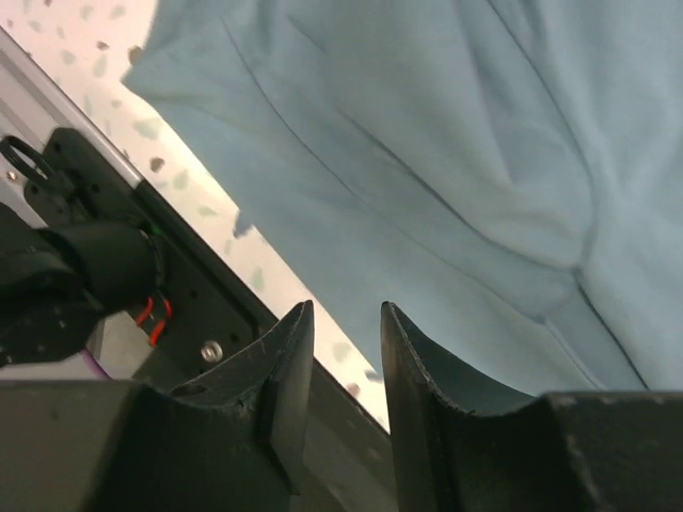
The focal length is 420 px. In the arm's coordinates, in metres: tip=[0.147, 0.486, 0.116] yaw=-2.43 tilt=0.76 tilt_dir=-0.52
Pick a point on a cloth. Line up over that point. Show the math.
Cloth: at (463, 162)
Going straight down, the gripper lands at: (400, 266)
Error right in the image ≈ 0.034 m
Error up in the image ≈ 0.058 m
Image right, in the arm's axes = (cos(yaw), sin(yaw)) = (cos(-2.43), sin(-2.43)) = (-0.757, -0.653)
Image up, in the arm's axes = (-sin(yaw), cos(yaw)) = (0.653, -0.757)
Move = error right · image right + error up · image up = 0.034 · (-0.757, -0.653) + 0.058 · (0.653, -0.757) = (0.012, -0.066) m
Goal = tip + move = (0.147, 0.486) + (0.012, -0.066) = (0.159, 0.420) m
Distance to move = √(0.012² + (-0.066)²) = 0.067 m
Lined up before the move (within 0.02 m)? 0.067 ≥ 0.02, so no
